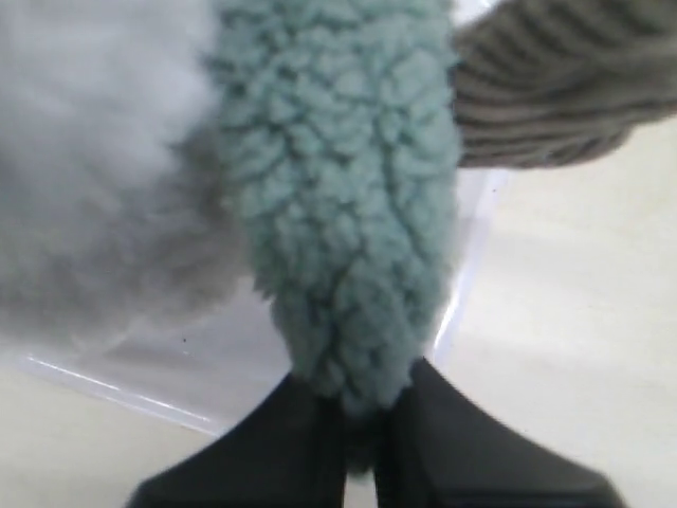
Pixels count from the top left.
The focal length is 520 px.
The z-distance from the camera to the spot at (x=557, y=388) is 8 in.
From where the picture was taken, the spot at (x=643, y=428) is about 8 in away.
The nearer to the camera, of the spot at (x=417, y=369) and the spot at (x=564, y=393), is the spot at (x=417, y=369).
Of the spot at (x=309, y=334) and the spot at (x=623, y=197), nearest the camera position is the spot at (x=309, y=334).
